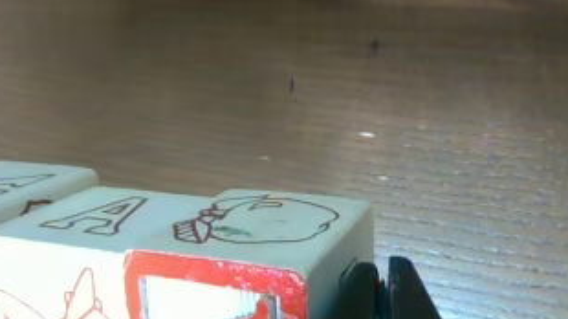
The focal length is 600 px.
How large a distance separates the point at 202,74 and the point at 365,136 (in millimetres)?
78

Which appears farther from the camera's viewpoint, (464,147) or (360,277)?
(464,147)

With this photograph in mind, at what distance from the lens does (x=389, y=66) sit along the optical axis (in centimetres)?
22.5

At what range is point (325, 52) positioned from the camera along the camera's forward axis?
236 mm

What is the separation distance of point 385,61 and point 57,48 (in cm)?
16.1

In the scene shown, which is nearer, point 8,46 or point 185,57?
point 185,57

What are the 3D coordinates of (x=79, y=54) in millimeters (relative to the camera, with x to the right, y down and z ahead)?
(-94, -50, 288)

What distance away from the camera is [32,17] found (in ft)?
0.99

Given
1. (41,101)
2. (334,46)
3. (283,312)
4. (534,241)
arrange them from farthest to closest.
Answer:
(41,101), (334,46), (534,241), (283,312)

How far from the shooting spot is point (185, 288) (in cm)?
8.8

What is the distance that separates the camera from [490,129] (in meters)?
0.21

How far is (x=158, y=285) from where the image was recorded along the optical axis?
90 mm

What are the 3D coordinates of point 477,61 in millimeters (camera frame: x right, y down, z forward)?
(72, -36, 211)

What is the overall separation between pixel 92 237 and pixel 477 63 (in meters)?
0.16

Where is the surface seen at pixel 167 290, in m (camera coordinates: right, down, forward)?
(-0.016, 0.018, 0.089)

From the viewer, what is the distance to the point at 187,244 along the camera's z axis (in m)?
0.09

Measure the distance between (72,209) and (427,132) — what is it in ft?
0.46

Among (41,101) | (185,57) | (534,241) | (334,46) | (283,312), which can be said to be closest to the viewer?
(283,312)

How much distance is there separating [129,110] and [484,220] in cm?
16.1

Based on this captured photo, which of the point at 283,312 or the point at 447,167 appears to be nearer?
the point at 283,312

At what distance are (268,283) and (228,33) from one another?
188 mm

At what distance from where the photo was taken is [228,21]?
0.26 meters

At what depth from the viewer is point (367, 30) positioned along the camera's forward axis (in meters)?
0.23
